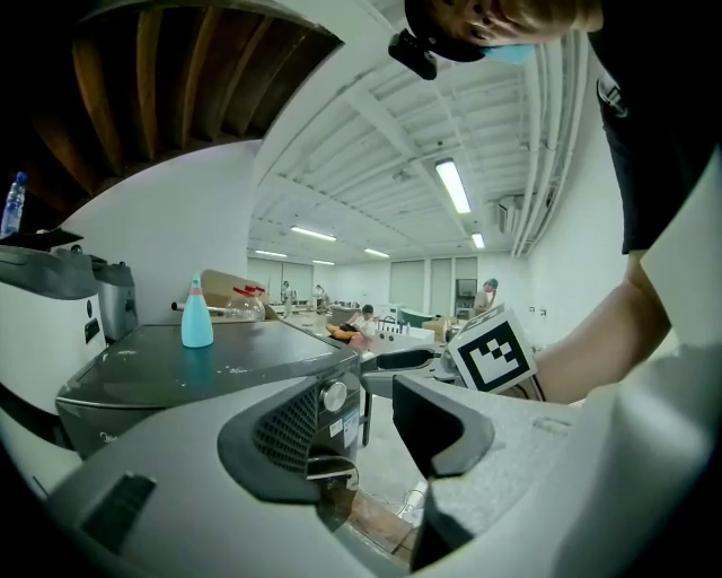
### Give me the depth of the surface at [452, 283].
4.81 m

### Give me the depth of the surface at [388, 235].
4.58 m

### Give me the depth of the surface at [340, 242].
5.10 m

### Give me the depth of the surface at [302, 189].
2.48 m

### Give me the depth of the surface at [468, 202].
1.97 m

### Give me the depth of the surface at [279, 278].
6.03 m

